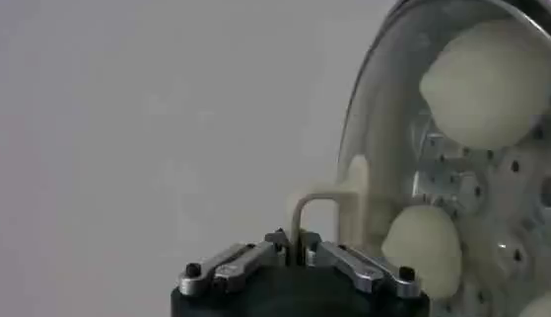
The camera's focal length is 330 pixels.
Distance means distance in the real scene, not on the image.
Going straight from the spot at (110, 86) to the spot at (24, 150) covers one hundred sixty-seven millimetres.
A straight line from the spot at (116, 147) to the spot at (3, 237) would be two hundred twenty-three millimetres long.
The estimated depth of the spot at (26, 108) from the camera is five hundred one millimetres.
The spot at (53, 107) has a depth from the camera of five hundred seven millimetres.
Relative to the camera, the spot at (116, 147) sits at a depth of five hundred twenty-one millimetres.
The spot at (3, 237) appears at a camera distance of five hundred eight millimetres.
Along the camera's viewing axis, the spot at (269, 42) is five hundred thirteen millimetres out.
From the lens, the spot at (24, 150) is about five hundred four millimetres away.
